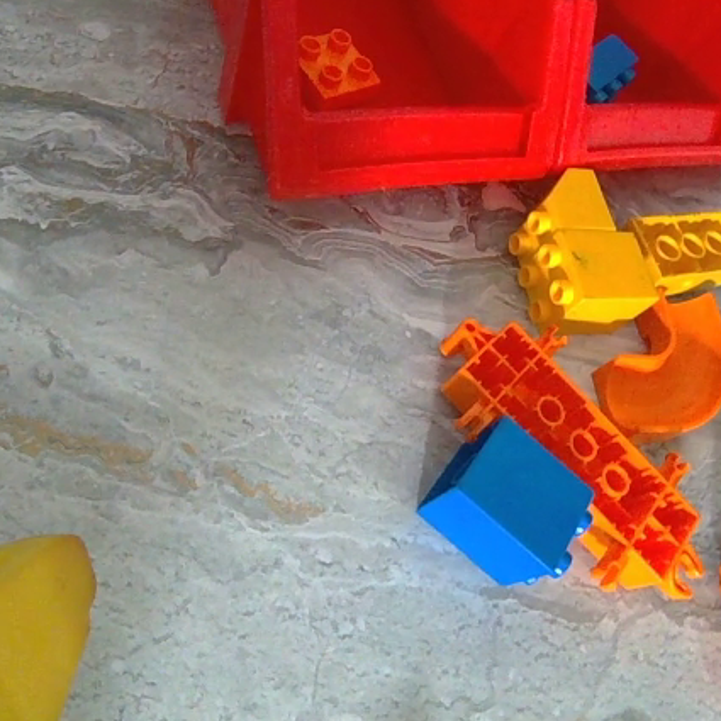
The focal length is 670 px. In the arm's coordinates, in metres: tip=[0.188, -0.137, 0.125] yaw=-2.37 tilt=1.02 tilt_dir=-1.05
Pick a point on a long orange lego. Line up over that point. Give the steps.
Long orange lego: pixel (638, 533)
Where the gripper would land: (267, 638)
Error right in the image ≈ 0.114 m
Error up in the image ≈ 0.034 m
Image right, in the arm's axes = (cos(yaw), sin(yaw)) = (cos(-2.37), sin(-2.37)) = (-0.717, -0.697)
Image up, in the arm's axes = (-sin(yaw), cos(yaw)) = (0.697, -0.717)
Move = error right × image right + error up × image up = 0.114 × (-0.717, -0.697) + 0.034 × (0.697, -0.717) = (-0.058, -0.104) m
Goal = tip + move = (0.188, -0.137) + (-0.058, -0.104) = (0.130, -0.241) m
Distance to move = √((-0.058)² + (-0.104)²) = 0.119 m
Lined up already (within 0.02 m)? 0.119 ≥ 0.02, so no
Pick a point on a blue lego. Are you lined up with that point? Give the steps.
Blue lego: pixel (508, 503)
Where the gripper would land: (267, 638)
Error right in the image ≈ 0.061 m
Error up in the image ≈ 0.037 m
Image right, in the arm's axes = (cos(yaw), sin(yaw)) = (cos(-2.37), sin(-2.37)) = (-0.717, -0.697)
Image up, in the arm's axes = (-sin(yaw), cos(yaw)) = (0.697, -0.717)
Move = error right × image right + error up × image up = 0.061 × (-0.717, -0.697) + 0.037 × (0.697, -0.717) = (-0.018, -0.069) m
Goal = tip + move = (0.188, -0.137) + (-0.018, -0.069) = (0.170, -0.206) m
Distance to move = √((-0.018)² + (-0.069)²) = 0.071 m
Lined up (within 0.02 m)? 0.071 ≥ 0.02, so no
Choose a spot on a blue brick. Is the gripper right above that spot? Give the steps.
Blue brick: pixel (613, 58)
Where the gripper would land: (267, 638)
Error right in the image ≈ 0.131 m
Error up in the image ≈ 0.260 m
Image right, in the arm's axes = (cos(yaw), sin(yaw)) = (cos(-2.37), sin(-2.37)) = (-0.717, -0.697)
Image up, in the arm's axes = (-sin(yaw), cos(yaw)) = (0.697, -0.717)
Move = error right × image right + error up × image up = 0.131 × (-0.717, -0.697) + 0.260 × (0.697, -0.717) = (0.087, -0.278) m
Goal = tip + move = (0.188, -0.137) + (0.087, -0.278) = (0.275, -0.415) m
Distance to move = √(0.087² + (-0.278)²) = 0.291 m
Lined up (within 0.02 m)? 0.291 ≥ 0.02, so no
